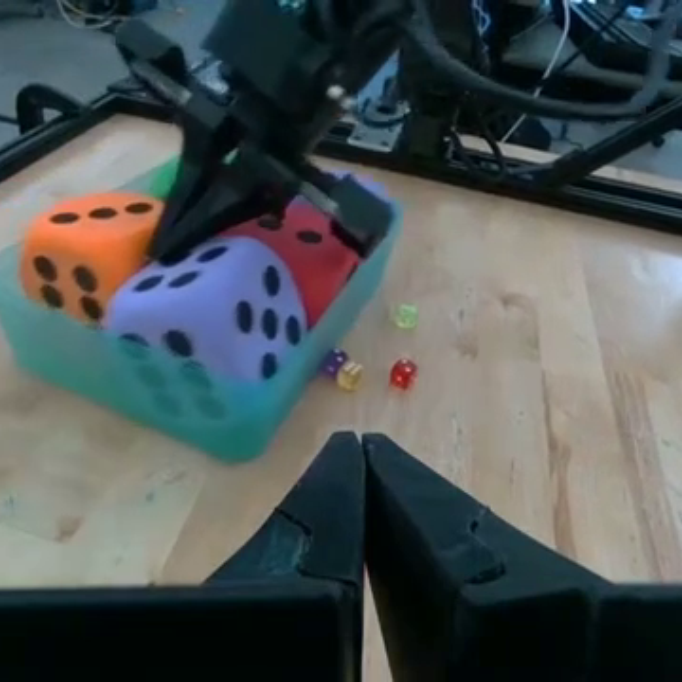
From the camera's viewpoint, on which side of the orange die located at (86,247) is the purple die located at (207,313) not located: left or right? Left.
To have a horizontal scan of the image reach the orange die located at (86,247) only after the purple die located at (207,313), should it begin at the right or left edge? Right.
